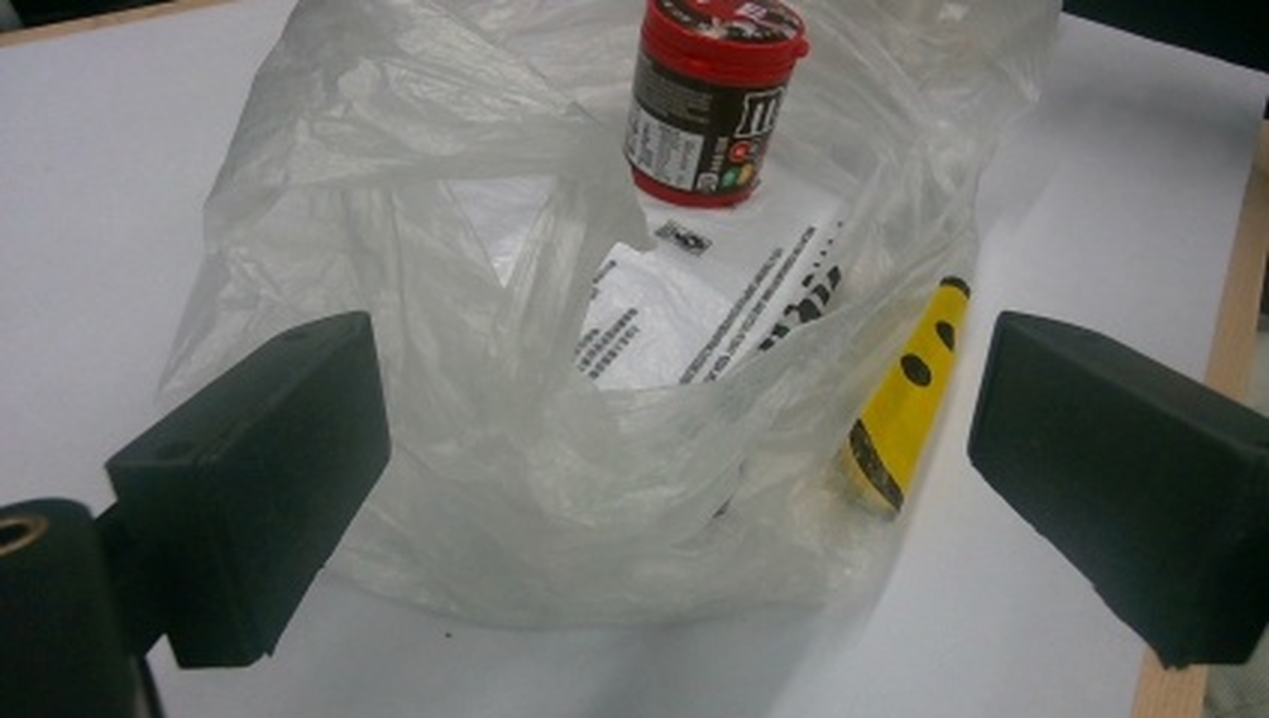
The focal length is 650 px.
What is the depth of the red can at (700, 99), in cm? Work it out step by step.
Physical span ≈ 6.2 cm
Endpoints: (631, 91), (780, 109)
Span in the image = √((780 - 631)² + (109 - 91)²) = 150 px
Distance = focal length × physical span / span in the image = 650 × 6.2 / 150 = 26.9 cm
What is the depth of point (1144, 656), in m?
0.177
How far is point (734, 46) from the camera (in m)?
0.240
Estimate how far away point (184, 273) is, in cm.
22.6
